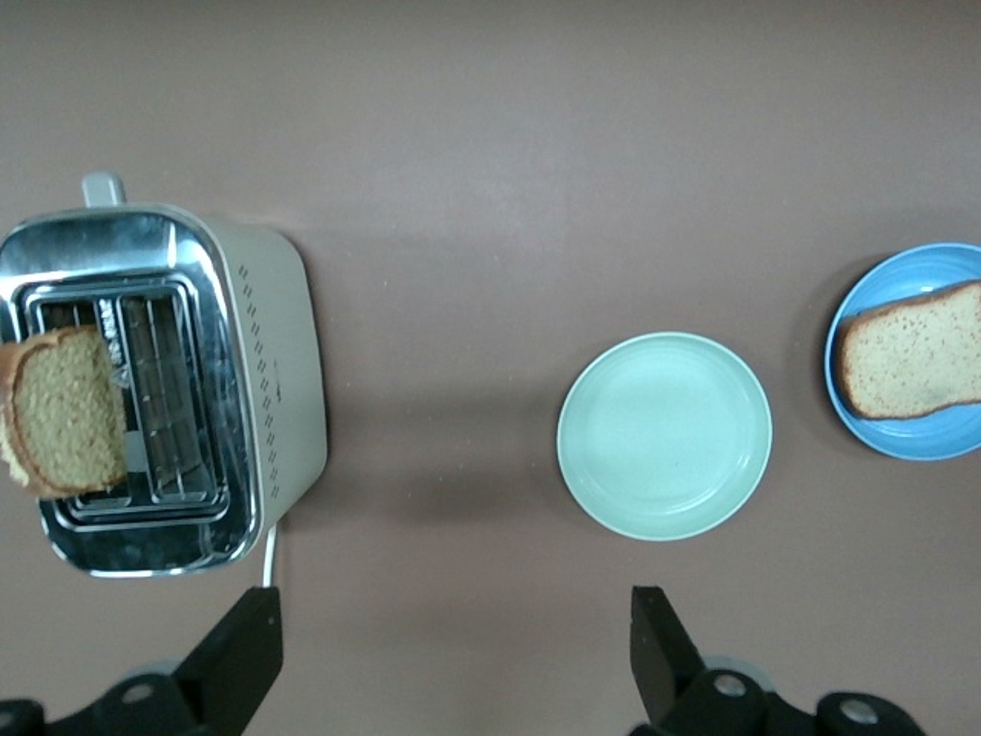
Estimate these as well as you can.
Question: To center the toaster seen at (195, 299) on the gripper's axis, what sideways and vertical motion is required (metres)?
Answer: 0.180 to the left, 0.091 up

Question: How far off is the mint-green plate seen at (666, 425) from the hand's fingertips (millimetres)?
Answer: 438

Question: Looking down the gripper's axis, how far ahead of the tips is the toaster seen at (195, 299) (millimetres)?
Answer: 218

